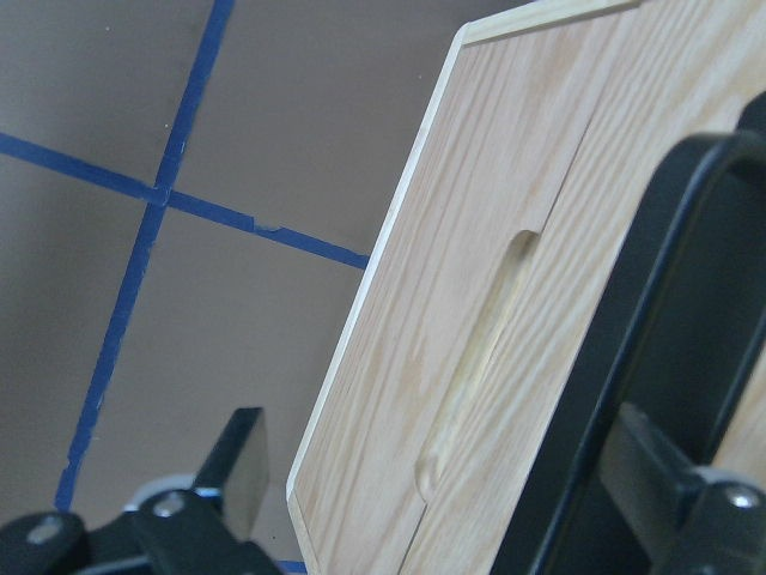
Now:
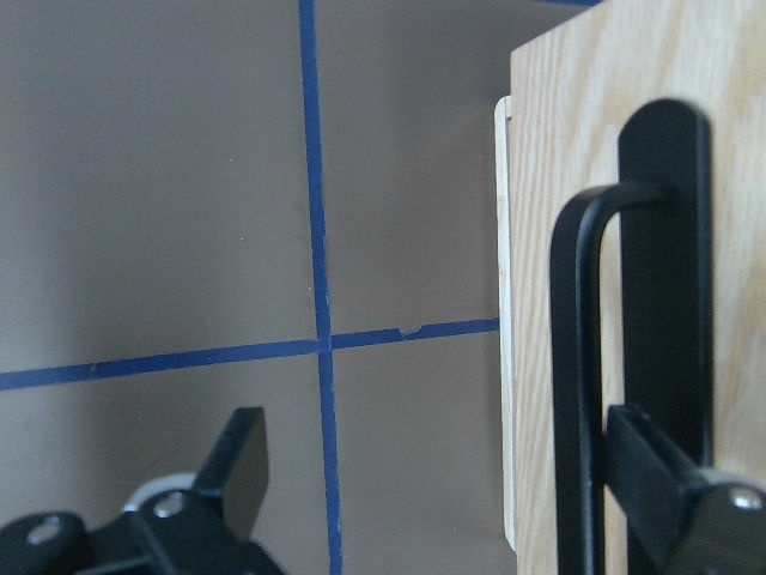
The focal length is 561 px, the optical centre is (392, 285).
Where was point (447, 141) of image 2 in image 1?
[390, 40]
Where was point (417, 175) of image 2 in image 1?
[342, 60]
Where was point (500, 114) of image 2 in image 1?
[459, 39]
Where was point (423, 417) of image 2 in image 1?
[243, 325]
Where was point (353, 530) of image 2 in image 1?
[114, 413]
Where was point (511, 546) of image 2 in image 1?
[284, 498]
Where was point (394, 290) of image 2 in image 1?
[265, 174]
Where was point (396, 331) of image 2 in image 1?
[250, 219]
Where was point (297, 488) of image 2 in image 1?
[65, 341]
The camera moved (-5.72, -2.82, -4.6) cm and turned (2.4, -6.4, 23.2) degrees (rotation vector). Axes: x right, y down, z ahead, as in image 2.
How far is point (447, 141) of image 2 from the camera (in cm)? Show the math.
Same point in image 1: (390, 40)
Lens distortion: small
With the camera's turn undone = (390, 40) rotated by (-2.4, 6.4, -23.2) degrees = (361, 75)
Shift in x = 361 − 447 = -86 px
Pixels from centre = 361 − 392 = -31 px
Depth = (focal length × move right − pixels from centre × move ahead) ÷ shift = (561 × (-5.72) − (-31) × (-4.6)) ÷ (-86) = (-3208.92 − 142.6) ÷ (-86) = -3351.52 ÷ (-86) = 39.0 cm
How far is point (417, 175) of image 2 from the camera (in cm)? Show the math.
Same point in image 1: (342, 60)
Lens distortion: small
With the camera's turn undone = (342, 60) rotated by (-2.4, 6.4, -23.2) degrees = (326, 113)
Shift in x = 326 − 417 = -91 px
Pixels from centre = 326 − 392 = -66 px
Depth = (focal length × move right − pixels from centre × move ahead) ÷ shift = (561 × (-5.72) − (-66) × (-4.6)) ÷ (-91) = (-3208.92 − 303.6) ÷ (-91) = -3512.52 ÷ (-91) = 38.6 cm
